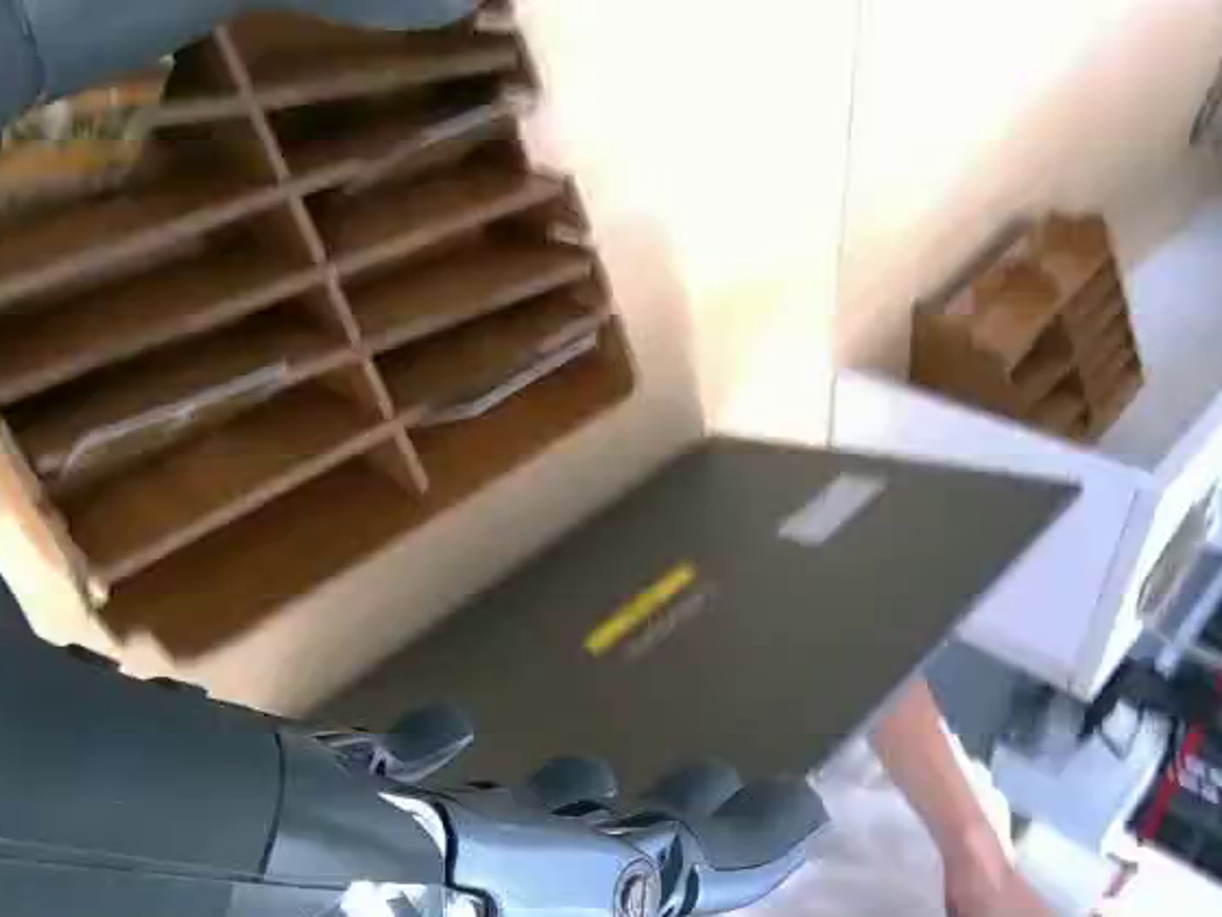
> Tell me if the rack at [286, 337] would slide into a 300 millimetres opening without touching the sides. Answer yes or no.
yes
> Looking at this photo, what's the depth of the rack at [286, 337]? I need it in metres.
0.317 metres
